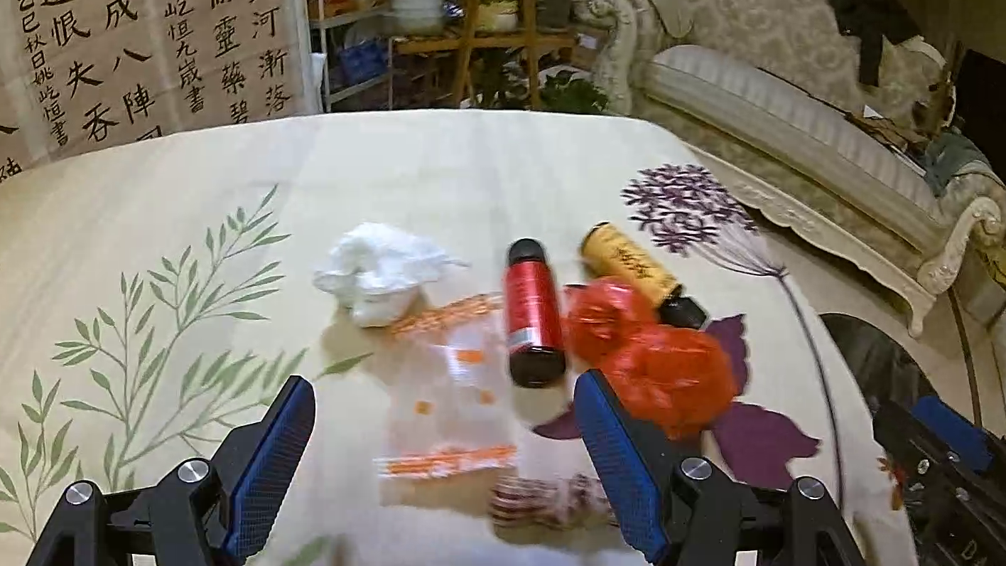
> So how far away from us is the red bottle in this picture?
154 millimetres
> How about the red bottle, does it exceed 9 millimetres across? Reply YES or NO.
YES
